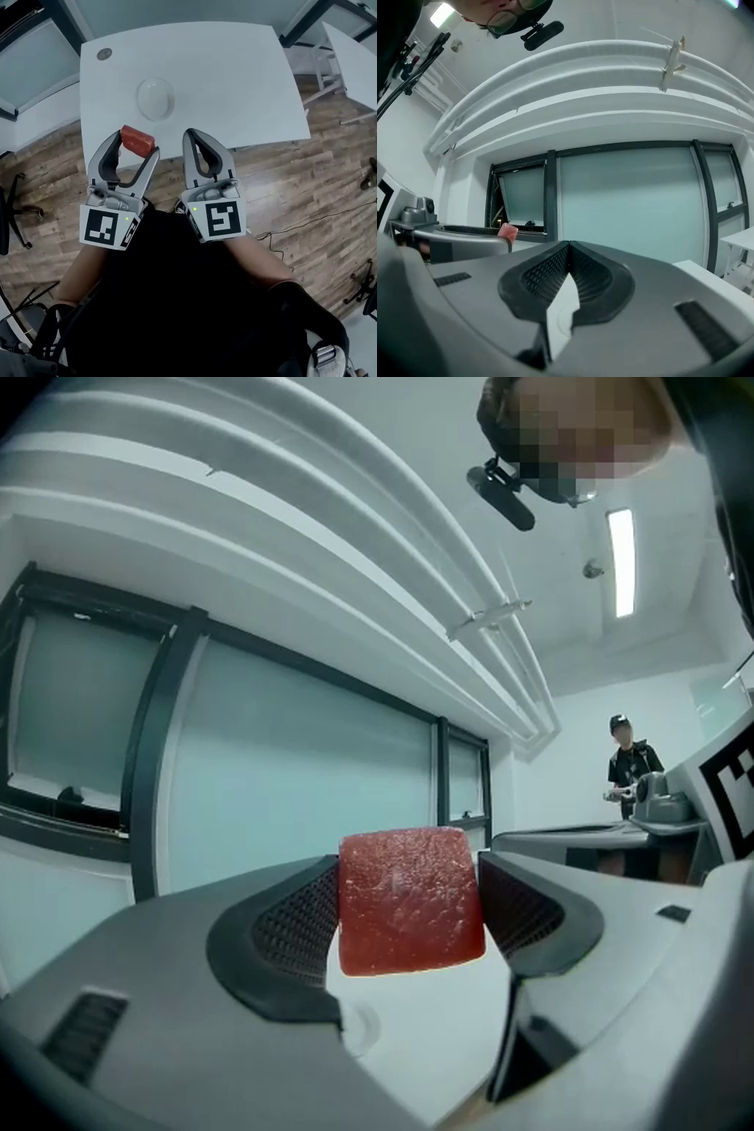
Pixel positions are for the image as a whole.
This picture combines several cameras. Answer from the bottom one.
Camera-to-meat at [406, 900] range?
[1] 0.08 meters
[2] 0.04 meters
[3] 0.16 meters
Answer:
[1] 0.08 meters
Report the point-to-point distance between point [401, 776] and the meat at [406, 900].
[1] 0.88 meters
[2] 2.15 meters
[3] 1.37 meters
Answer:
[3] 1.37 meters
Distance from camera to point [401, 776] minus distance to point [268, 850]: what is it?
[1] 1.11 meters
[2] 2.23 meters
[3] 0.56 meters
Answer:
[3] 0.56 meters
